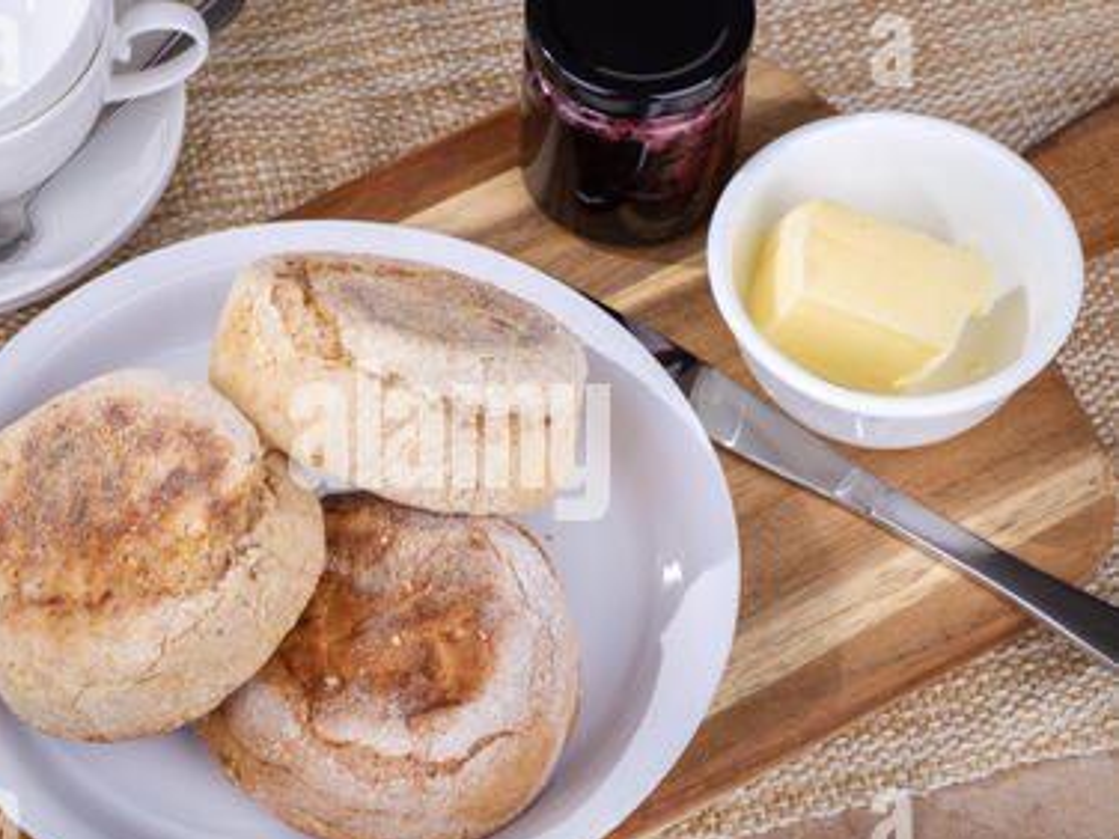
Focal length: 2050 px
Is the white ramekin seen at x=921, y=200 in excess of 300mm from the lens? Yes.
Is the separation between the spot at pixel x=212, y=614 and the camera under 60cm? Yes.
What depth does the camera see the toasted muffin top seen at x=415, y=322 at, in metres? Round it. About 0.47m.
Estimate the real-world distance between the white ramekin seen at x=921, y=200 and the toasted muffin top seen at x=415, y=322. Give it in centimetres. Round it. About 15cm.
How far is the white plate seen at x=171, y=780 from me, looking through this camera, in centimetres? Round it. About 50cm.
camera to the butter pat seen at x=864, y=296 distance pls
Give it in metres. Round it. About 0.51m.
